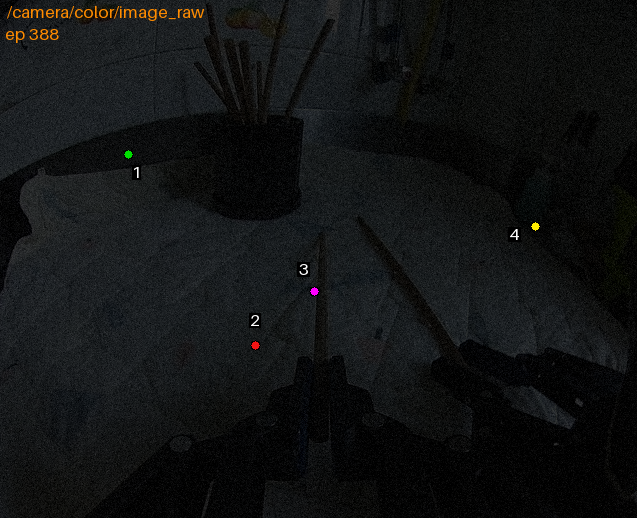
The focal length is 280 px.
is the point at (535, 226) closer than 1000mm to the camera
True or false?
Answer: true
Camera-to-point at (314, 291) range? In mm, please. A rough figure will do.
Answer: 225mm
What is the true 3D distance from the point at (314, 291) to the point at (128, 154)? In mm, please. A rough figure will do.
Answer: 330mm
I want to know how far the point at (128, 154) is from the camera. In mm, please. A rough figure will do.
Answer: 311mm
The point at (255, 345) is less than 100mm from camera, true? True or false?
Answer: false
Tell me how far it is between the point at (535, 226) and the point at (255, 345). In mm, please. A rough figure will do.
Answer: 596mm
